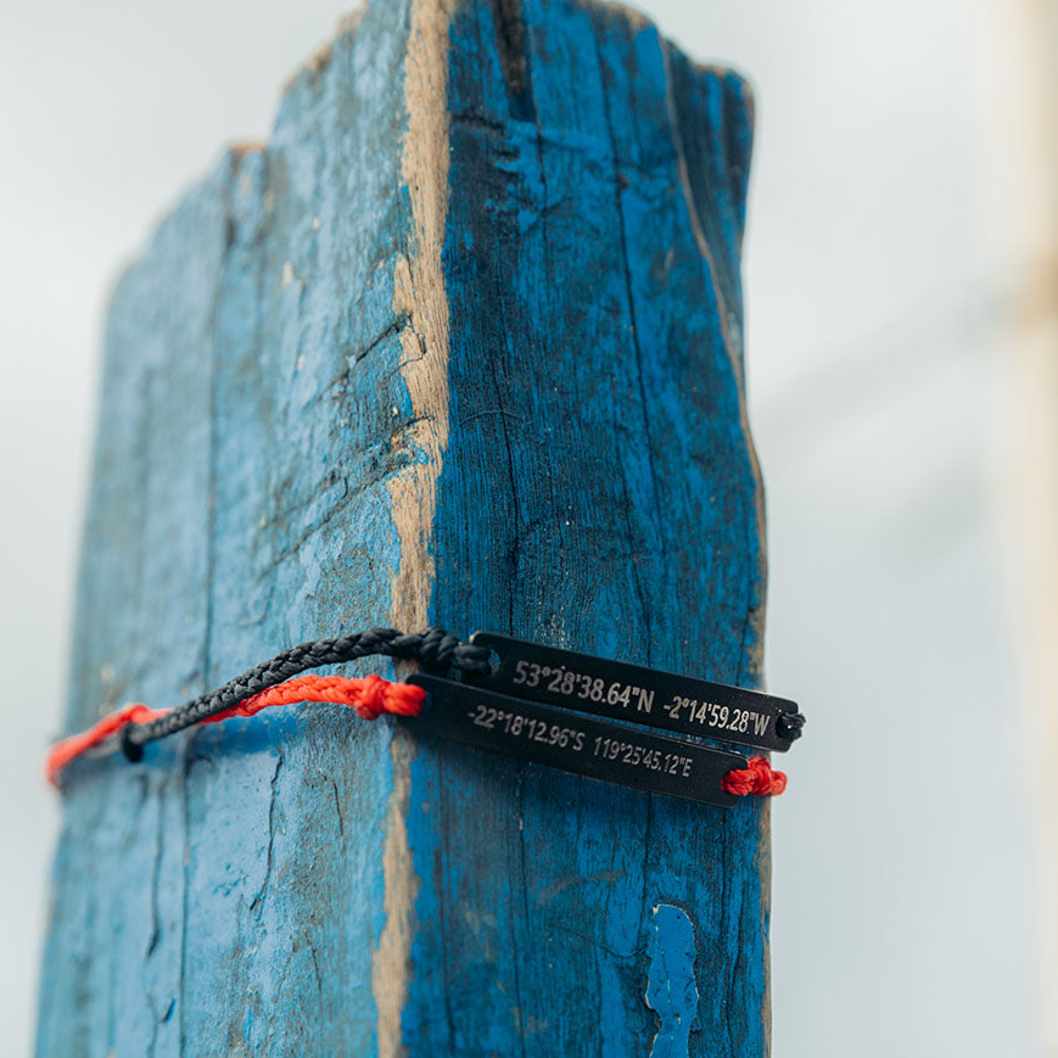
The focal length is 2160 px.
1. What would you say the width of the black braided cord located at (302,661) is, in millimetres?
around 3 millimetres
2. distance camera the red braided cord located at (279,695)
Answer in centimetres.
around 27.8 centimetres
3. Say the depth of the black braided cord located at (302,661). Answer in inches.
around 10.8 inches
